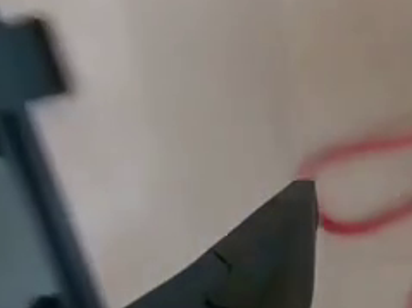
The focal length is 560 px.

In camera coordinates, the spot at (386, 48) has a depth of 5 inches.
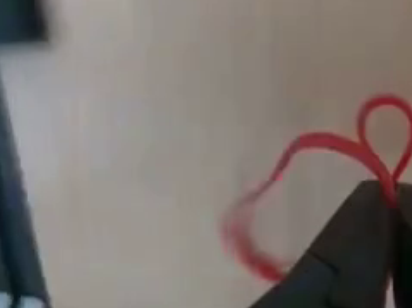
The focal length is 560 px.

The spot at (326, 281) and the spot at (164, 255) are 4 inches apart.
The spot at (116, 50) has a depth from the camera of 5 inches.
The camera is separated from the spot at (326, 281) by 3 inches.
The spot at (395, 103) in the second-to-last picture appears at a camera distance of 5 inches.
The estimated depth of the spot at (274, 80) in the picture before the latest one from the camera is 6 inches.
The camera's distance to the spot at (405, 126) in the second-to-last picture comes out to 5 inches.
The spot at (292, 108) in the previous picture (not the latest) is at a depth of 6 inches.
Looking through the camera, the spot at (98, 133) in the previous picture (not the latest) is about 7 inches away.
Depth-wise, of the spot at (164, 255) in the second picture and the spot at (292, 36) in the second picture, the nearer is the spot at (292, 36) in the second picture.
